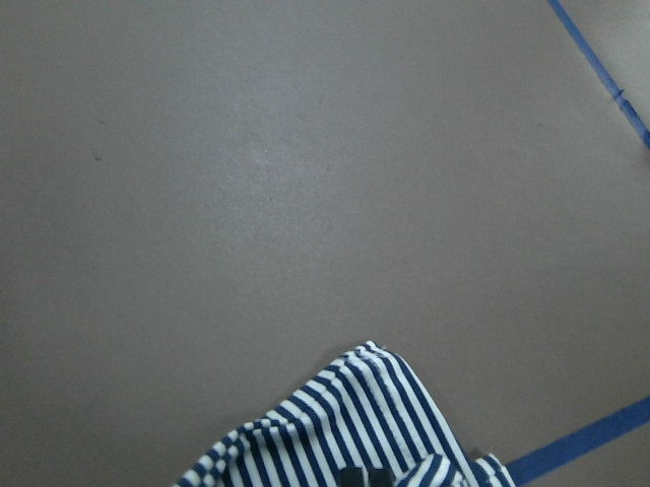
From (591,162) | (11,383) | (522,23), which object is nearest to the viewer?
(11,383)

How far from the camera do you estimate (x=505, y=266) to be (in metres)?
0.24

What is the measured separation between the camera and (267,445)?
7.03 inches

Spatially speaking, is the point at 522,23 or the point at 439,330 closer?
the point at 439,330

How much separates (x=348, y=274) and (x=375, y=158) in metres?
0.07

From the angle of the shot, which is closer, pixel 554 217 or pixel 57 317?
pixel 57 317

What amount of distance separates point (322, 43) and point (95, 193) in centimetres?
15.7

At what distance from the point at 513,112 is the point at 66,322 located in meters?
0.27

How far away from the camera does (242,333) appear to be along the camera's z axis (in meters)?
0.20

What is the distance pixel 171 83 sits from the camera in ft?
0.81

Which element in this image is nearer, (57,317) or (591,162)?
(57,317)

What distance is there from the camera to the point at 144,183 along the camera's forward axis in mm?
218

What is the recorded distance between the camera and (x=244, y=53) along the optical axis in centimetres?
26.5

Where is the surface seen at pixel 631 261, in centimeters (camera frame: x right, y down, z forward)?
(16.8, 1.1, 25.8)

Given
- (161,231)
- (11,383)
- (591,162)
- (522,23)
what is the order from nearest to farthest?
(11,383)
(161,231)
(591,162)
(522,23)

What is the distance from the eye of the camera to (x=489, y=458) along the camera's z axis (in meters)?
0.20

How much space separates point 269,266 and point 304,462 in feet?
0.27

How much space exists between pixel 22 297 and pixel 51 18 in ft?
0.51

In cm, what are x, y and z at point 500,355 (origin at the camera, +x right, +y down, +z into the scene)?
(8.1, 5.3, 21.8)

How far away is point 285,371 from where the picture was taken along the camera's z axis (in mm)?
194

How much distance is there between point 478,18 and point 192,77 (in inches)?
7.94

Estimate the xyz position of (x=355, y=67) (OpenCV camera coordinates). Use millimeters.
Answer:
(18, -104, 278)

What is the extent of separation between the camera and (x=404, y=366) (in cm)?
20.4
